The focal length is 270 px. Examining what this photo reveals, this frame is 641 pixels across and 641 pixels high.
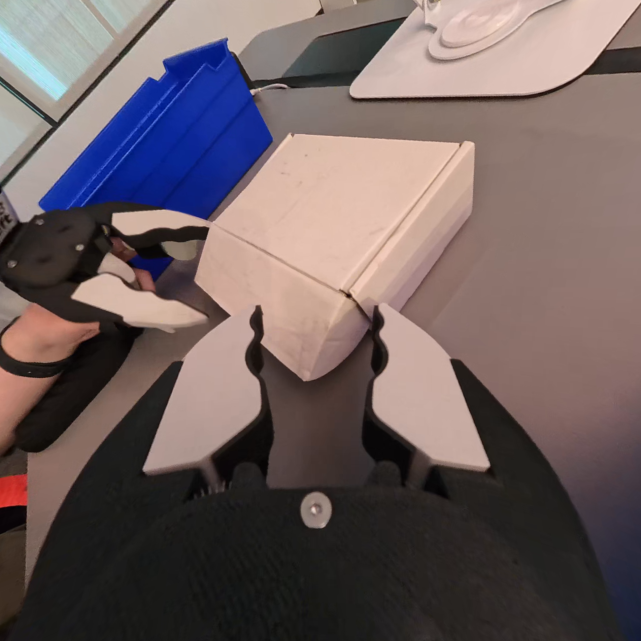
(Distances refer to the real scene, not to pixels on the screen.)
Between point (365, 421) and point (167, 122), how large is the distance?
0.34m

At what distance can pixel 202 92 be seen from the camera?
0.28 meters

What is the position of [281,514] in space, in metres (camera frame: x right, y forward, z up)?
(-0.007, 0.050, -0.035)

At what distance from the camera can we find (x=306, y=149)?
0.21 meters

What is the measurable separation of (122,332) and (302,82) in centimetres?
42.0

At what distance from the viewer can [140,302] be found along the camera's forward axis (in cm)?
19.9

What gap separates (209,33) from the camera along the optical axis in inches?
86.82

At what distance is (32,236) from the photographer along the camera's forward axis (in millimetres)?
206

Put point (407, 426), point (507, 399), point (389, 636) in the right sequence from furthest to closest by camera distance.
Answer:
point (507, 399) → point (407, 426) → point (389, 636)

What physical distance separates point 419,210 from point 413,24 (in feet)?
1.11

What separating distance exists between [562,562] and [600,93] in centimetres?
27.2

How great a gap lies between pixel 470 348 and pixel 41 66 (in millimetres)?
3073

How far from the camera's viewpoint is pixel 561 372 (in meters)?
0.13

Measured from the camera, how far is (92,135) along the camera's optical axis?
2067 millimetres

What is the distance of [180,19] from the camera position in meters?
2.07

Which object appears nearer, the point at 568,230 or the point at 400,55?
the point at 568,230

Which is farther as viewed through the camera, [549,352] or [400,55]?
[400,55]

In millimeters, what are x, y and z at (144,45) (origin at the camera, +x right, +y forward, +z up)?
(-1307, 2021, 2044)

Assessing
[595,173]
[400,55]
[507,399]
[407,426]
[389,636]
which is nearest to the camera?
[389,636]

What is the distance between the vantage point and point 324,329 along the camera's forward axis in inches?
5.42

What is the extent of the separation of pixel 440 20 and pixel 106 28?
9.442 ft

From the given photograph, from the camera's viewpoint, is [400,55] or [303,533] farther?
[400,55]

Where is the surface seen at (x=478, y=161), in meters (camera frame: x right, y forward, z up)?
(0.116, 0.200, 0.117)
